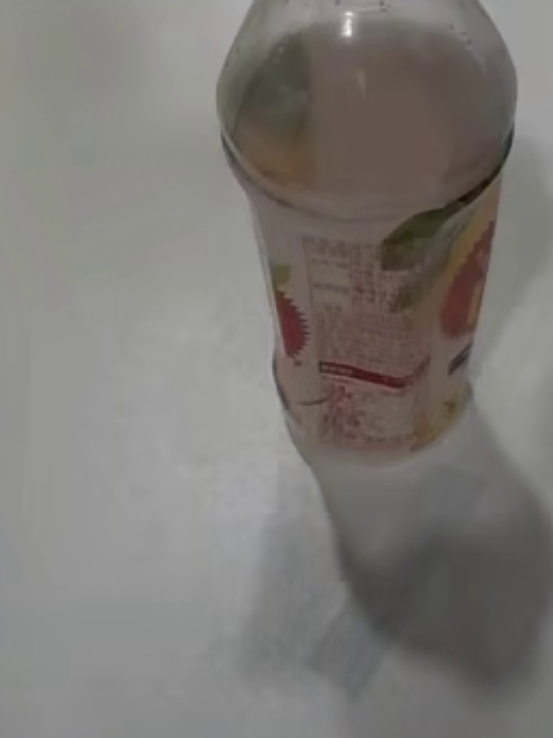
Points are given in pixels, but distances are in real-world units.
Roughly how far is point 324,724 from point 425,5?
0.210 m

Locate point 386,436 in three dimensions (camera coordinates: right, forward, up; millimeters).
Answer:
(36, 278, -22)

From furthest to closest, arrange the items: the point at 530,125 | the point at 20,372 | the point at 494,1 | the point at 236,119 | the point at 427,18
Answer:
the point at 494,1, the point at 530,125, the point at 20,372, the point at 236,119, the point at 427,18

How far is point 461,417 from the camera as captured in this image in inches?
12.08

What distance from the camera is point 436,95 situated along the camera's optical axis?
162 mm

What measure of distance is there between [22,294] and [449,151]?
0.765 feet

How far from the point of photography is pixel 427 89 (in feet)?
0.529

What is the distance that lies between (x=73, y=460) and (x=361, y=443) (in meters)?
0.109

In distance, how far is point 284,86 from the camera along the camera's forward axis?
164 mm

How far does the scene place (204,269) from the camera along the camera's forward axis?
0.352 metres

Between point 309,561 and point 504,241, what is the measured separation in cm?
15.4

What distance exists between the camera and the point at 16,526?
307 millimetres

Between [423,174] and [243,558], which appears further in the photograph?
[243,558]

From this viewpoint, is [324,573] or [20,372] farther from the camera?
[20,372]

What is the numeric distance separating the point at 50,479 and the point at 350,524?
11.1 cm

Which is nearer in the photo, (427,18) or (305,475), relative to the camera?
(427,18)

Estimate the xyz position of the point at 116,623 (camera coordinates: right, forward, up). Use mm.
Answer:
(-53, 287, -84)

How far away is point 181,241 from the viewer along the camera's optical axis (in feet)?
1.182

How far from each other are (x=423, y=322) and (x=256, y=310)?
0.131m

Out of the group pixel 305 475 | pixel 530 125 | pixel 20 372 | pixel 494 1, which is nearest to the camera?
pixel 305 475

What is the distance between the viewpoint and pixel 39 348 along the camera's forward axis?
1.118ft

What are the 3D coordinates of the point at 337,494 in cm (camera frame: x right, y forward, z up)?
(2.2, 30.0, -4.4)

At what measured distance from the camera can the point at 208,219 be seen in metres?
0.364
